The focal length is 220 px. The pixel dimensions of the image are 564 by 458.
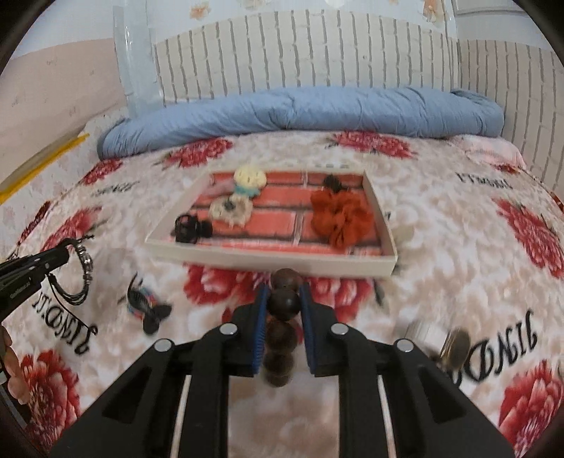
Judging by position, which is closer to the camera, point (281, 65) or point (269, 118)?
point (269, 118)

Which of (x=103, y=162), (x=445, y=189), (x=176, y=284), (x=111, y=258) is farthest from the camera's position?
(x=103, y=162)

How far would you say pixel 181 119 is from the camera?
0.736 m

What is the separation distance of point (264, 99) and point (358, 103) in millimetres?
356

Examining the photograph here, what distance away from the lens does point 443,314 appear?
0.608 feet

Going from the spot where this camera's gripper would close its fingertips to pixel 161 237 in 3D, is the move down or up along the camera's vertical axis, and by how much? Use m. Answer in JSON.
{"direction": "up", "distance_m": 0.027}

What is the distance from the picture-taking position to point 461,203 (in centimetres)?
33.2

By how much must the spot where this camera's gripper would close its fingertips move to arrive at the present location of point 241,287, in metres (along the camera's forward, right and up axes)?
(0.118, -0.050, -0.030)

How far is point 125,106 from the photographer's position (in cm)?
91.1

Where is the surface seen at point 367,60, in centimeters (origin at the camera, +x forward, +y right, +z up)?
(82.5, 45.4, 91.6)

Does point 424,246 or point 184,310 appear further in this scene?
point 424,246

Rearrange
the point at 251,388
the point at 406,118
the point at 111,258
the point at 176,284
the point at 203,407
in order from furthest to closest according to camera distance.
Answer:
the point at 406,118 > the point at 111,258 > the point at 176,284 > the point at 251,388 > the point at 203,407

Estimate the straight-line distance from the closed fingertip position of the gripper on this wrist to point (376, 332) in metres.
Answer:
0.130

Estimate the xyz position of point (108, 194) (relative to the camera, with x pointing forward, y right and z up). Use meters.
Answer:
(0.504, -0.540, 0.114)

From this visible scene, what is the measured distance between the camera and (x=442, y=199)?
0.343m

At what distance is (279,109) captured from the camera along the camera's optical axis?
69.8cm

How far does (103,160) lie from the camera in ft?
2.664

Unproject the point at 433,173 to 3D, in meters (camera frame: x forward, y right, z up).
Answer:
(0.433, 0.375, 0.145)

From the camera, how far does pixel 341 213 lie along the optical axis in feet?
0.933

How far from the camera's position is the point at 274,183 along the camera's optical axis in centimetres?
43.0

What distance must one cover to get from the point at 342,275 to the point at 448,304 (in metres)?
0.141

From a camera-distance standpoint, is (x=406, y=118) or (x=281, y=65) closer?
(x=406, y=118)

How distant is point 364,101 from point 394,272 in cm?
70.7

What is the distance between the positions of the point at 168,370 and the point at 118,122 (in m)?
1.381

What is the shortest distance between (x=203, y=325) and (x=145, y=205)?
1.112ft

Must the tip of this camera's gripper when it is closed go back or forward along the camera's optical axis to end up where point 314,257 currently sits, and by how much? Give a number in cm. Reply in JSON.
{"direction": "forward", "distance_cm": 10.1}

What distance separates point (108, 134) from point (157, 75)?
0.480 metres
